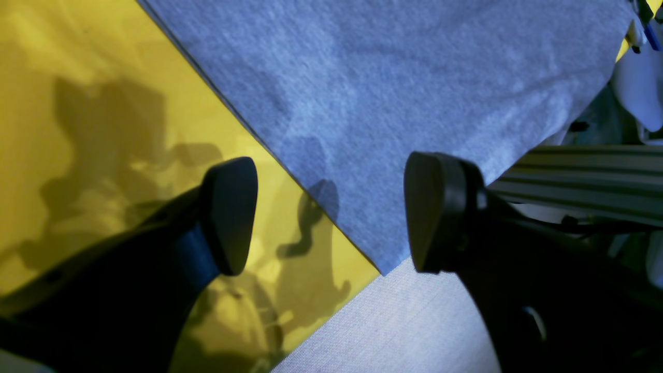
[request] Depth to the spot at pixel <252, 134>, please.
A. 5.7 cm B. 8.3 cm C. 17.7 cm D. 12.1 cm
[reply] C
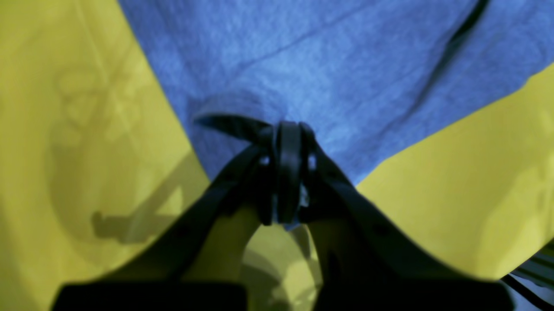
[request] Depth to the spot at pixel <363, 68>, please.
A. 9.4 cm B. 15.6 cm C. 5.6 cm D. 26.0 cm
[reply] B
